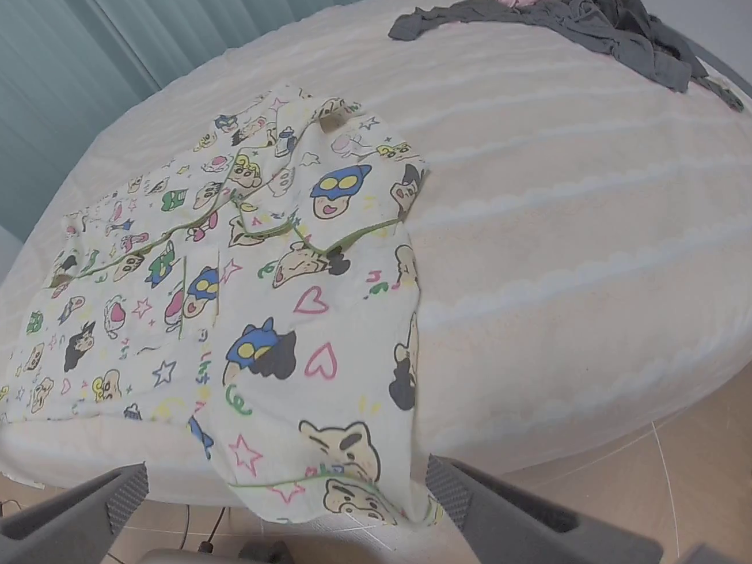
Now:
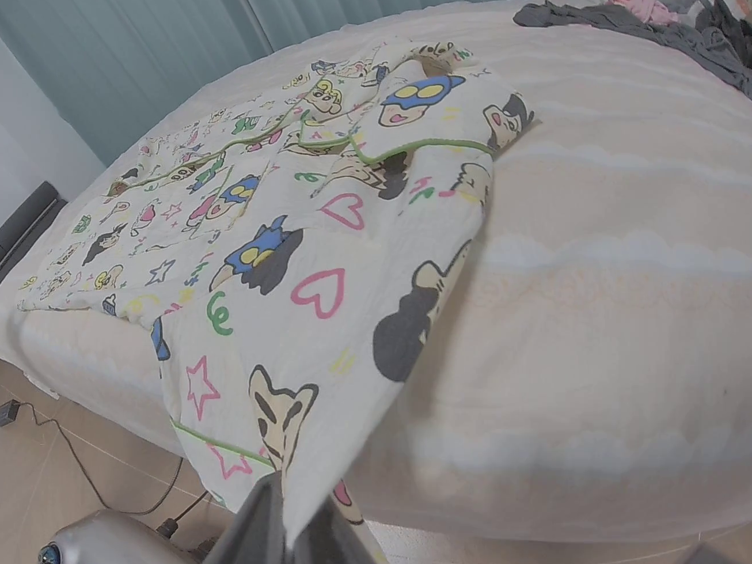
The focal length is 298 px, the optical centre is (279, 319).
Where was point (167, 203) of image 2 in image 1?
[132, 299]
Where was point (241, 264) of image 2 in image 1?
[242, 359]
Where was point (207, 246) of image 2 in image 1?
[200, 345]
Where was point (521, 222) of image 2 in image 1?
[431, 288]
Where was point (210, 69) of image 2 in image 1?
[99, 114]
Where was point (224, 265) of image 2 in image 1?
[228, 362]
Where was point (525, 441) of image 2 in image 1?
[460, 430]
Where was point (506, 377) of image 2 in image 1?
[440, 399]
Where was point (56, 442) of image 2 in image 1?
hidden
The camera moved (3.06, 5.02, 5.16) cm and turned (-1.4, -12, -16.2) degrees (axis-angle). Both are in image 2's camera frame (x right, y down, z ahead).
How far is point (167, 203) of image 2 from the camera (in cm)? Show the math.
Same point in image 1: (132, 299)
Lens distortion: too large to triangulate
Estimated depth ≈ 26.7 cm
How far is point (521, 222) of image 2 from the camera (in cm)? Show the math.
Same point in image 1: (431, 288)
Lens distortion: too large to triangulate
Estimated depth ≈ 10.1 cm
